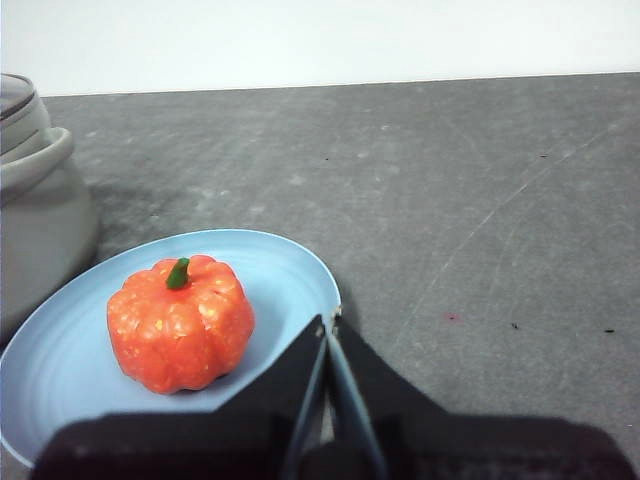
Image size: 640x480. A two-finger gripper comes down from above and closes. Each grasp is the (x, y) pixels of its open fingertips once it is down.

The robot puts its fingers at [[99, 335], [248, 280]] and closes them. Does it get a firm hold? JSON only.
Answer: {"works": true}

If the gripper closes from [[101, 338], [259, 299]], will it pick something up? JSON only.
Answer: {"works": true}

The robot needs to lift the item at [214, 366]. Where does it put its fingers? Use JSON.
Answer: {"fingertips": [[97, 349], [254, 286]]}

